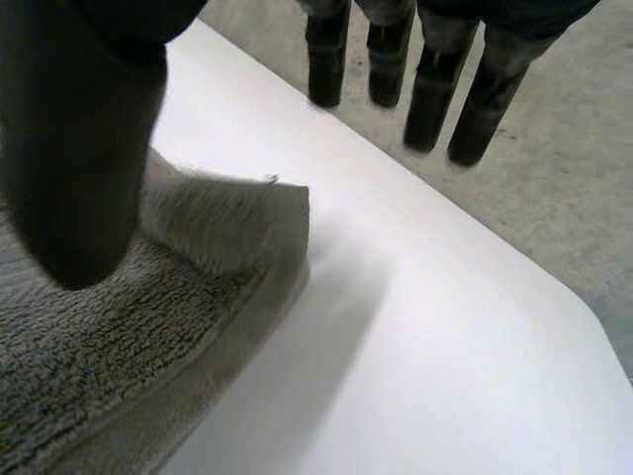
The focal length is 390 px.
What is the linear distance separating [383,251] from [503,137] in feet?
0.961

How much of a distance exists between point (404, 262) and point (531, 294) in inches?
8.03

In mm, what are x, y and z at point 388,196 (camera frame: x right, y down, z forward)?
(81, -41, 420)

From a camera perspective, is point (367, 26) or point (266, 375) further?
point (367, 26)

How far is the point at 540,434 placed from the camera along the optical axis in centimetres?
24.5

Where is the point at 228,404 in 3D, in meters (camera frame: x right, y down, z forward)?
(-0.033, 0.066, 0.152)

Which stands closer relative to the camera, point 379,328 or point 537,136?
point 379,328

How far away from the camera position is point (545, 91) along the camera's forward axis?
457 millimetres

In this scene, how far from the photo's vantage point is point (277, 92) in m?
0.515

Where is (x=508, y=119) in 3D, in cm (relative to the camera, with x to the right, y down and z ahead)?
(24.3, -14.3, 48.1)

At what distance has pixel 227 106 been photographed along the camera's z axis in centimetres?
41.0

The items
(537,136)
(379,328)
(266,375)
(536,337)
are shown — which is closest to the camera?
(266,375)

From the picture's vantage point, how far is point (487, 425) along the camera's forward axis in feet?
0.723

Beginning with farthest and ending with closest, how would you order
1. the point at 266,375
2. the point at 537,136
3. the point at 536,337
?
the point at 537,136, the point at 536,337, the point at 266,375

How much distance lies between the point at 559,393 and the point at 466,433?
139mm

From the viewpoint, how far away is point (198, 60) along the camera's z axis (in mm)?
461

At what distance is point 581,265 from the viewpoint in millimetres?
508

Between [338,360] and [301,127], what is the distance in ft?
1.087

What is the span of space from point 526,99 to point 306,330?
43.0 centimetres

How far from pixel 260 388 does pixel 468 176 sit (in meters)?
0.450

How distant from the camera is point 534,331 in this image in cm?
35.6

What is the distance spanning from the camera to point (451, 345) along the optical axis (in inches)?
10.20

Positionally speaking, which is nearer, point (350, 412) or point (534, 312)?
point (350, 412)
